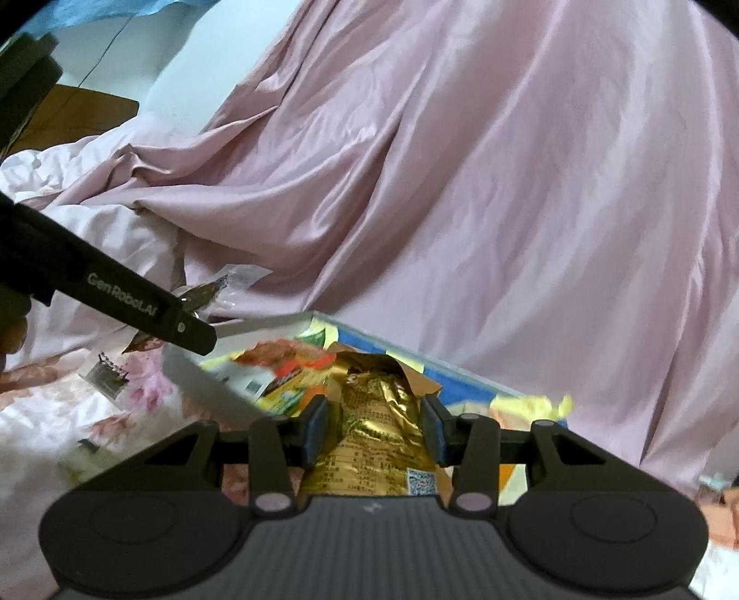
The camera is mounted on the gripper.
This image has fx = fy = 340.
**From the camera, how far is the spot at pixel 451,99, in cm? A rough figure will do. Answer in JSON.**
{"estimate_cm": 40}

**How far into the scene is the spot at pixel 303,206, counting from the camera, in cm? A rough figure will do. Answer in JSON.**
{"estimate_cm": 41}

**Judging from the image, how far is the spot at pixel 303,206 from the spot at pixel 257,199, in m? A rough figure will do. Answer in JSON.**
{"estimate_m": 0.06}

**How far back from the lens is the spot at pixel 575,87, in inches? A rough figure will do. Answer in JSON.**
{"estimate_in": 14}

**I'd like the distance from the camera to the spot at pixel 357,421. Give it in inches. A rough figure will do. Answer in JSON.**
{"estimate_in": 5}

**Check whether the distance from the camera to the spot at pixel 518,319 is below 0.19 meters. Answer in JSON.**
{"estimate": false}

